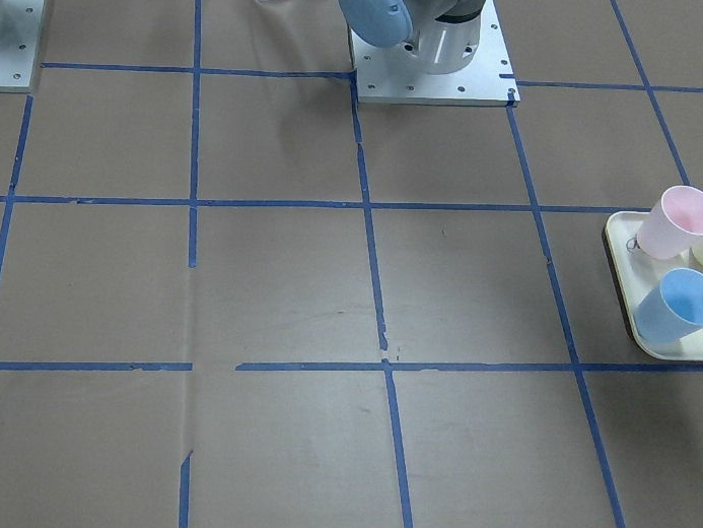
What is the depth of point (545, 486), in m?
0.801
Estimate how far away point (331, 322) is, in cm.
89.0
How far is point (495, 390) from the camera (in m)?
0.856
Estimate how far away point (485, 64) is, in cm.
110.7
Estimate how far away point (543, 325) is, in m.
0.901
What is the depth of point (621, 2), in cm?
121.7
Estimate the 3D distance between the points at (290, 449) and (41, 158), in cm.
52.7
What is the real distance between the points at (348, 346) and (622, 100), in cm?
62.1
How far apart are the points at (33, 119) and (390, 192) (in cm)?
52.5
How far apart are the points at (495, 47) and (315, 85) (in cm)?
30.5
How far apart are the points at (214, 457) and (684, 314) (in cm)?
58.4
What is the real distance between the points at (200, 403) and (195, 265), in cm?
18.5
